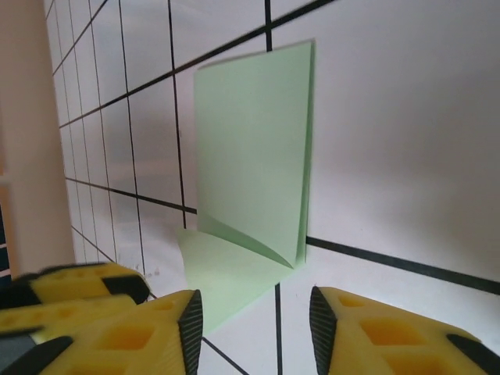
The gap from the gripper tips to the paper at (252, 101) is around 10.6 cm.
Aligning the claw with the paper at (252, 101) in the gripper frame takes 0.1 cm to the left and 4.2 cm up.
